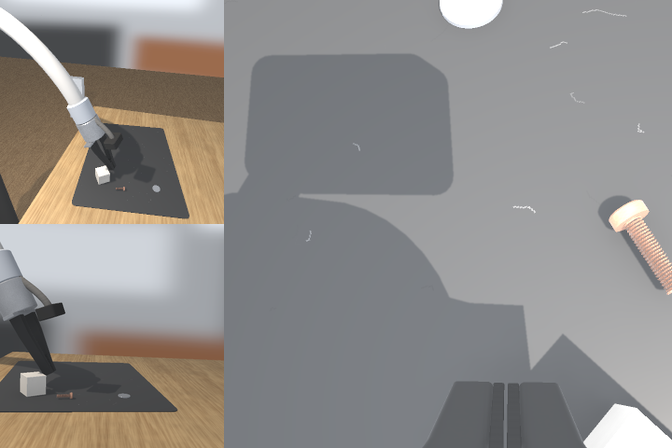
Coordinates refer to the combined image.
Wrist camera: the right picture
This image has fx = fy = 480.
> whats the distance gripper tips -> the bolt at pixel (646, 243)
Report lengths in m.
Distance is 0.066 metres.
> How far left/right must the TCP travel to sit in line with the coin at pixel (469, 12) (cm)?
Around 1.4 centimetres to the left.
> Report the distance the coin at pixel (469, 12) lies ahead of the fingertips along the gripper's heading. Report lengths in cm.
9.4 centimetres forward.
